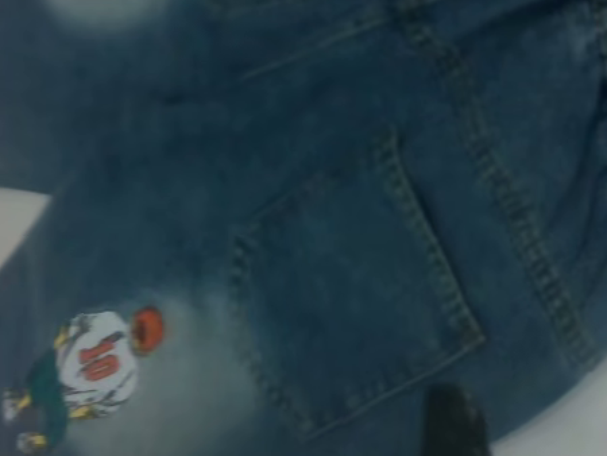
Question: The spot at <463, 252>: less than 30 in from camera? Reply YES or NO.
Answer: YES.

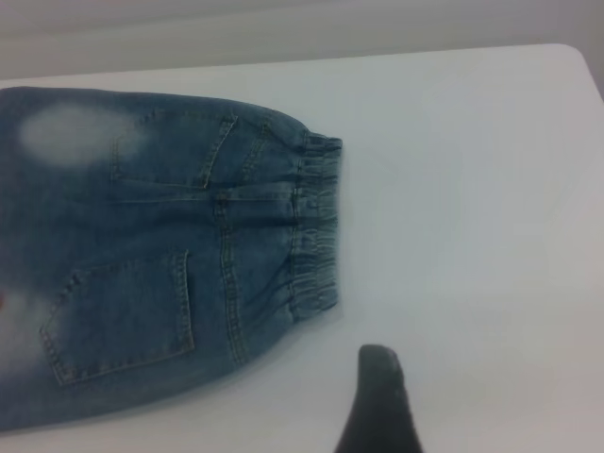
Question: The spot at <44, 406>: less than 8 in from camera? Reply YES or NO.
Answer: NO.

